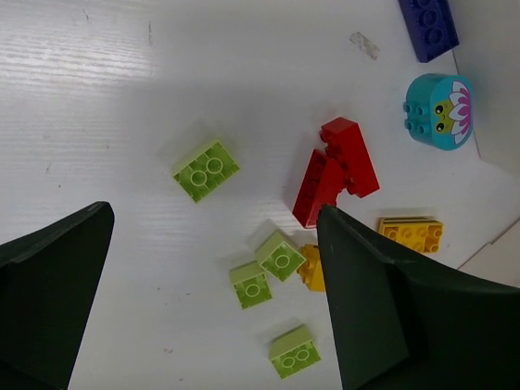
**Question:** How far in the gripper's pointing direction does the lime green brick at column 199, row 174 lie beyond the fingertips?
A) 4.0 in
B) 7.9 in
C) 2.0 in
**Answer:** A

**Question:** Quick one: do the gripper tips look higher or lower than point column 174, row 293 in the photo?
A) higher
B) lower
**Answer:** A

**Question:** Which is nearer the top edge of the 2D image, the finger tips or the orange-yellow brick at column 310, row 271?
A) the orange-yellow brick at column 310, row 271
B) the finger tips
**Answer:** B

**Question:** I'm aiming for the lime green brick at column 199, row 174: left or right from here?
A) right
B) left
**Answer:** B

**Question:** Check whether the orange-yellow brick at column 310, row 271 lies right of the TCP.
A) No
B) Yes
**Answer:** B

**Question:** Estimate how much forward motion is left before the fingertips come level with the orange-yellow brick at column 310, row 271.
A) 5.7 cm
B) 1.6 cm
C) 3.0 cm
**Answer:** A

